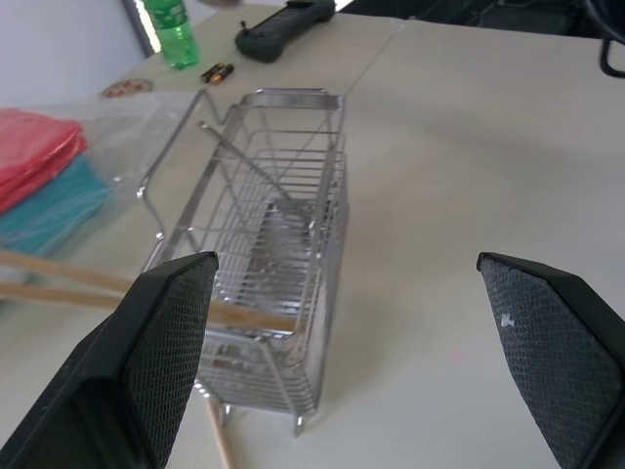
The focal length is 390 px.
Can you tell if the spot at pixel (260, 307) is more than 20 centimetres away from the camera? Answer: yep
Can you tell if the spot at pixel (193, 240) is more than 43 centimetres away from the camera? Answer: nope
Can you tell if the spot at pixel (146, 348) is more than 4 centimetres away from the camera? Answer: yep
